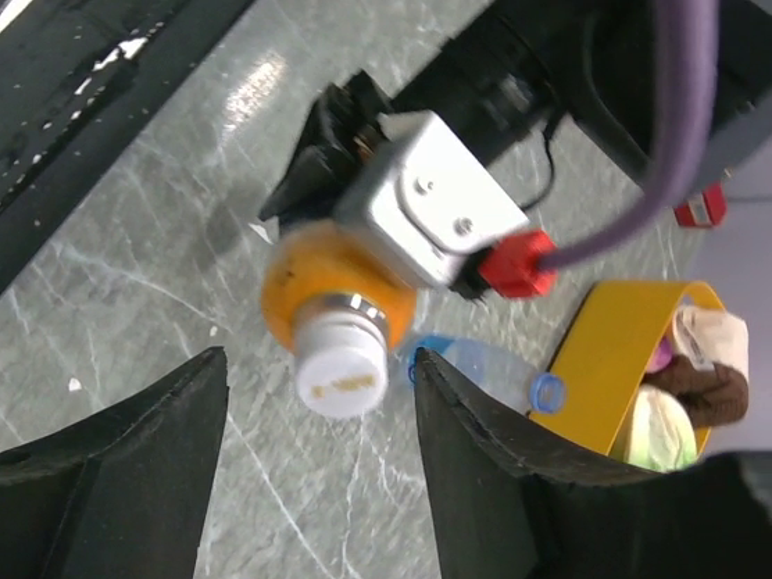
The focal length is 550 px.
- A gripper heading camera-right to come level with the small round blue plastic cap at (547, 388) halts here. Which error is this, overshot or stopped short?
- Stopped short.
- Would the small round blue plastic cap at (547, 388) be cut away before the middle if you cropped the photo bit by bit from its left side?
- No.
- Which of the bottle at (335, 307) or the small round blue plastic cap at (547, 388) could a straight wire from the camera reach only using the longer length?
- The small round blue plastic cap.
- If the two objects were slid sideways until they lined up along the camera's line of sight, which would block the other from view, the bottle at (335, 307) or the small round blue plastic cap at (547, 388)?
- The bottle.
